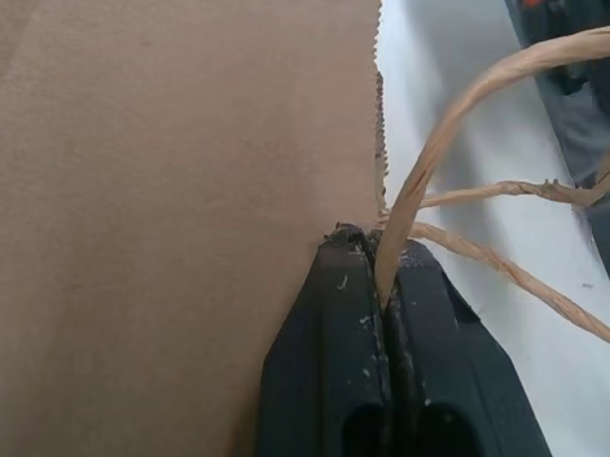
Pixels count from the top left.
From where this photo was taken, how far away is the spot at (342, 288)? About 71 millimeters
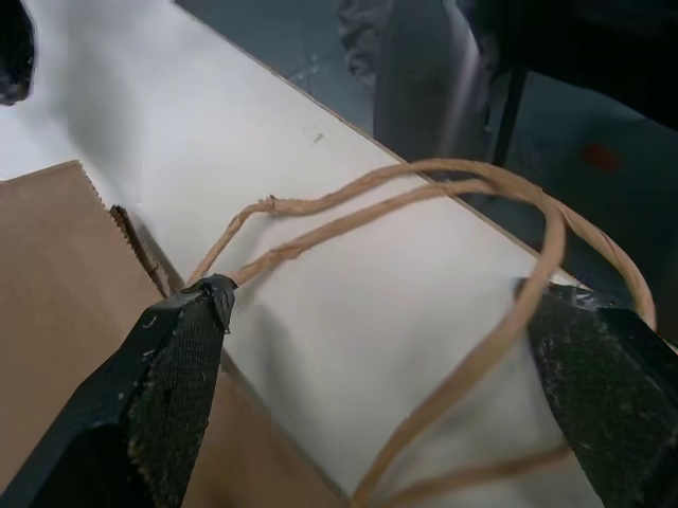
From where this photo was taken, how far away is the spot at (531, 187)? About 110 millimeters
